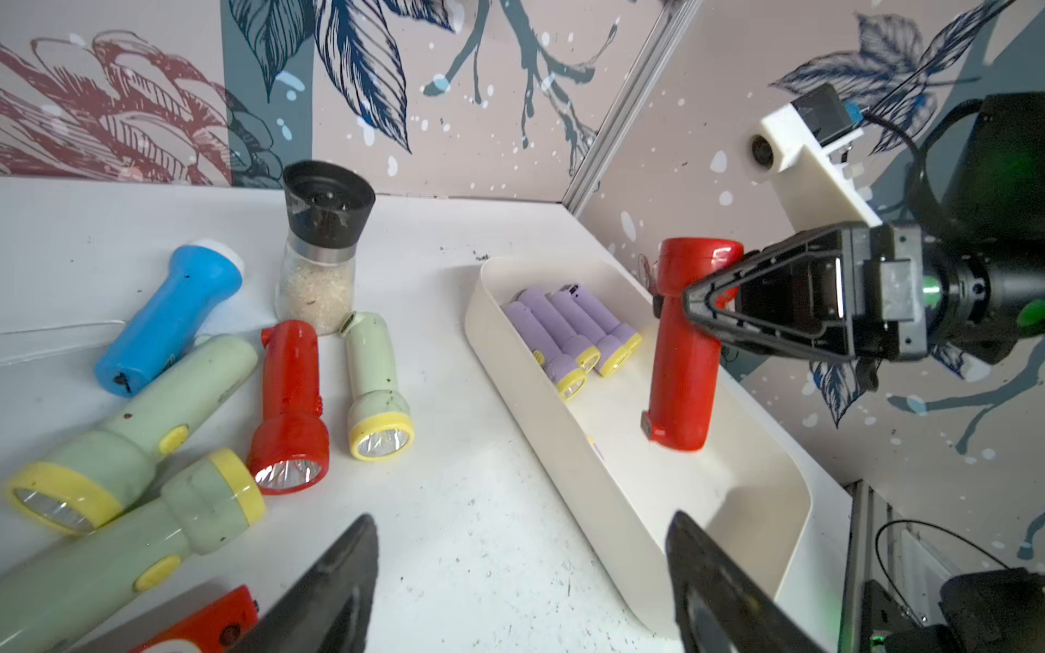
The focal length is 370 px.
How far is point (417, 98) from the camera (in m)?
0.521
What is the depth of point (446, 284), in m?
0.463
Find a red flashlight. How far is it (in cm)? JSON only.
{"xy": [288, 459], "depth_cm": 22.0}
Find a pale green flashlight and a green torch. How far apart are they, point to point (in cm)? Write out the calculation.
Pale green flashlight: at (379, 413), depth: about 26.2 cm
Green torch: at (215, 493), depth: about 19.2 cm
Offset across the image: about 6.3 cm
Depth offset = 26.2 - 19.2 = 7.0 cm
Distance = sqrt(offset across the image^2 + depth offset^2) = sqrt(6.3^2 + 7.0^2) = 9.4 cm
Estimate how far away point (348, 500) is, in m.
0.258
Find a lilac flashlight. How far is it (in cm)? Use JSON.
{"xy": [567, 377], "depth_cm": 37.7}
